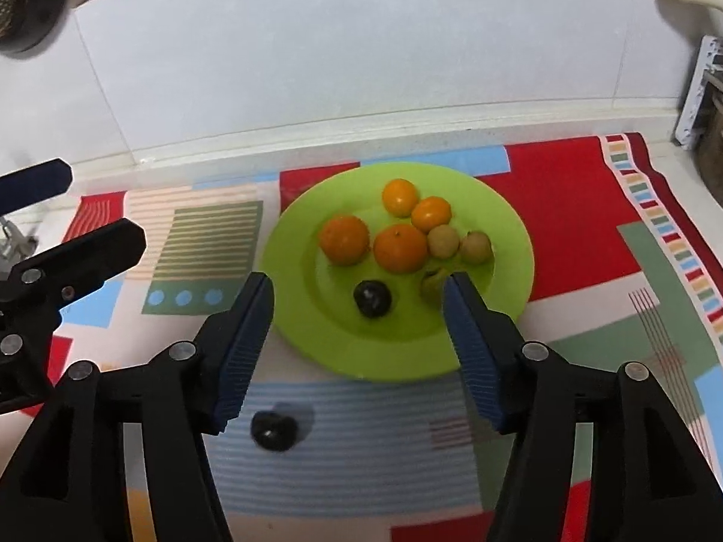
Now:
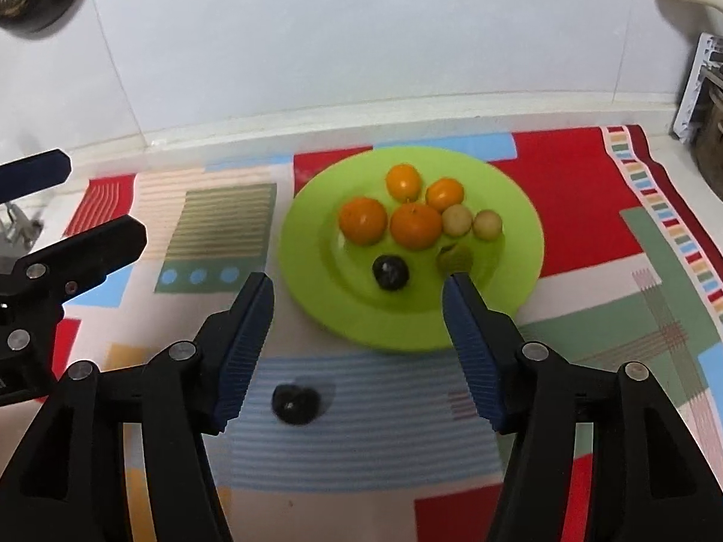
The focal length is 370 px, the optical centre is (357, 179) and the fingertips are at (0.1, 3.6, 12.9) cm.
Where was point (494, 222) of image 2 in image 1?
[482, 243]
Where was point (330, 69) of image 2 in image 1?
[314, 84]
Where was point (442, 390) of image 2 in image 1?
[423, 420]
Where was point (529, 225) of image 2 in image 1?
[520, 245]
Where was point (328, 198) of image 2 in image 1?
[314, 218]
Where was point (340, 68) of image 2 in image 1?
[324, 82]
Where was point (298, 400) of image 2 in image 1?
[276, 428]
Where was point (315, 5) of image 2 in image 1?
[297, 18]
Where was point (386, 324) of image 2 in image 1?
[369, 352]
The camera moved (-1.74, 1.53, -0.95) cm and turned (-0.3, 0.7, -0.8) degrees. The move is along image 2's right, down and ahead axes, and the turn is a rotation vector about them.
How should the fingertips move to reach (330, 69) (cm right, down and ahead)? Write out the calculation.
Match in image 1: (314, 84)
Lens distortion: small
Without the rotation = (314, 84) rotated by (0.3, -0.7, 0.8) degrees = (311, 81)
Shift in x = 311 - 330 = -19 px
Pixels from centre = 311 - 357 = -46 px
Depth = (focal length * move right - pixels from centre * move ahead) / shift = (370 * (-1.74) - (-46) * (-0.95)) / (-19) = (-643.8 - 43.7) / (-19) = -687.5 / (-19) = 36.2 cm
Right of the camera: about -2.8 cm
Down from the camera: about -11.1 cm
Offset = (right, down, depth) - fingertips = (-2.8, -11.1, 36.2) - (0.1, 3.6, 12.9) = (-2.9, -14.7, 23.3) cm
Would the fingertips close on that exact spot? no
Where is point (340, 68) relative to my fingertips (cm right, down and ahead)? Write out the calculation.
Match in image 1: (324, 82)
Lens distortion: small
Without the rotation = (324, 82) rotated by (0.3, -0.7, 0.8) degrees = (321, 79)
Shift in x = 321 - 340 = -19 px
Pixels from centre = 321 - 357 = -36 px
Depth = (focal length * move right - pixels from centre * move ahead) / shift = (370 * (-1.74) - (-36) * (-0.95)) / (-19) = (-643.8 - 34.2) / (-19) = -678 / (-19) = 35.7 cm
Right of the camera: about -1.8 cm
Down from the camera: about -11.1 cm
Offset = (right, down, depth) - fingertips = (-1.8, -11.1, 35.7) - (0.1, 3.6, 12.9) = (-1.9, -14.7, 22.8) cm
Would the fingertips close on that exact spot? no
